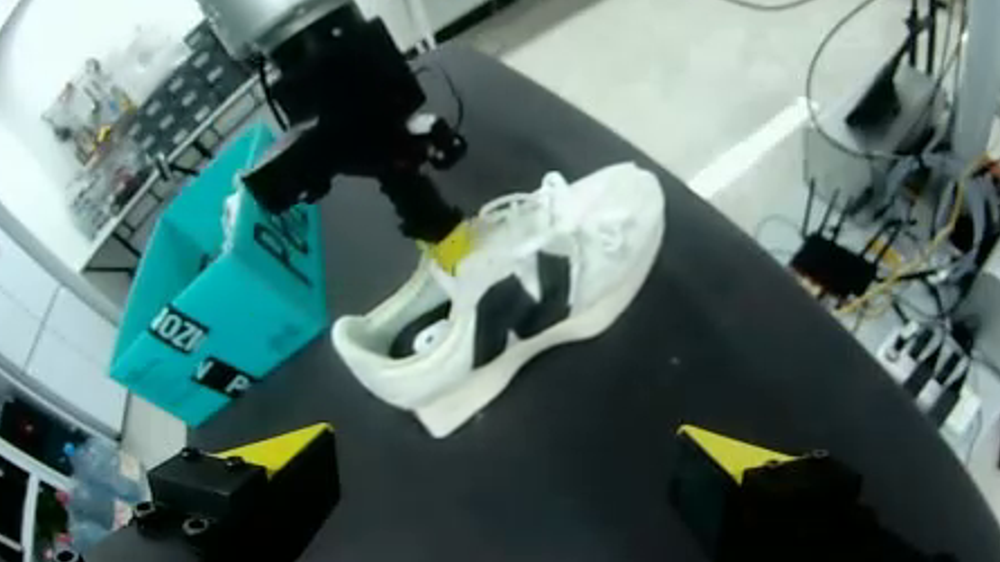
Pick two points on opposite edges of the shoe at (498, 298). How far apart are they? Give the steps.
Physical span ≈ 27.9 cm
Edges: (366, 387), (661, 190)
Apparent span = √((661 - 366)² + (387 - 190)²) = 355 px
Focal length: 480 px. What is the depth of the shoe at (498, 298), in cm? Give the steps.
Distance = focal length × physical span / apparent span = 480 × 27.9 / 355 = 37.7 cm
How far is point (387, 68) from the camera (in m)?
0.247
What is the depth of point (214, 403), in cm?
52.4
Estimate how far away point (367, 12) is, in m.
2.771
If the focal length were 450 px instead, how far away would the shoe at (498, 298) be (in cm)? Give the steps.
Distance = focal length × physical span / apparent span = 450 × 27.9 / 355 = 35.4 cm
